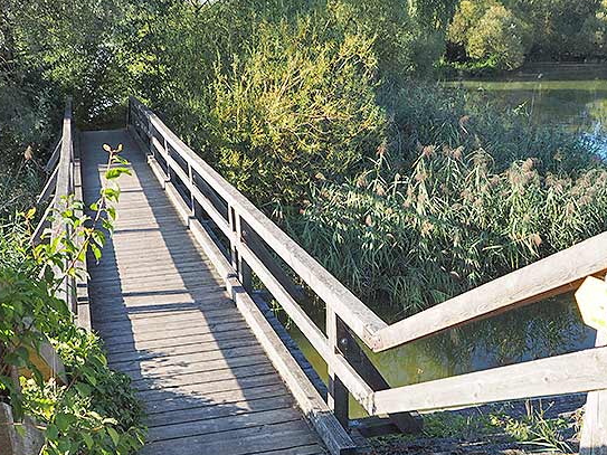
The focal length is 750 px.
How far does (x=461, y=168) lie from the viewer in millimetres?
11175

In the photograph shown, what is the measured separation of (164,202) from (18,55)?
669cm

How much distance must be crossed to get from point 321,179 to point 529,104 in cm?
1666

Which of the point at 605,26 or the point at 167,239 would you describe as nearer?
the point at 167,239

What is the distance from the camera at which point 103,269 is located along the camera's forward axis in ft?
23.0

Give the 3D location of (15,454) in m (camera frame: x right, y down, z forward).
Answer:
(-0.66, 0.52, 1.69)

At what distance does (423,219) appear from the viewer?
955 centimetres

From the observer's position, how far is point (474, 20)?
36.5 m

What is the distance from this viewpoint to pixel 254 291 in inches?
248

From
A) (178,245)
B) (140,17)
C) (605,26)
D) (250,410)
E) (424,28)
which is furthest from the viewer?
(605,26)

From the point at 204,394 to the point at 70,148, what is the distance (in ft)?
19.7

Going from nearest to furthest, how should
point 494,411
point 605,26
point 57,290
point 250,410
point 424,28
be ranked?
point 57,290 → point 250,410 → point 494,411 → point 424,28 → point 605,26

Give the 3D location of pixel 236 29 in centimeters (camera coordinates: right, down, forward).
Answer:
(-125, -366, 1407)

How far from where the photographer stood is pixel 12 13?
13.6 metres

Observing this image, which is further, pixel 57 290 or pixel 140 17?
pixel 140 17

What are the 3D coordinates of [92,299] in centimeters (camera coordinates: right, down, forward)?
(-178, 60, 629)

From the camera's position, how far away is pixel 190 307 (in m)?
6.11

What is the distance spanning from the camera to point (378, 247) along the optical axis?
9.68 meters

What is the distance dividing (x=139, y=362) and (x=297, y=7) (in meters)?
11.4

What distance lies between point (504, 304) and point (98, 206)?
145 cm

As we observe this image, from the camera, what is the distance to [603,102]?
2612cm

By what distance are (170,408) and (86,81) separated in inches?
544

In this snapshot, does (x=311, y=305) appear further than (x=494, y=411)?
Yes
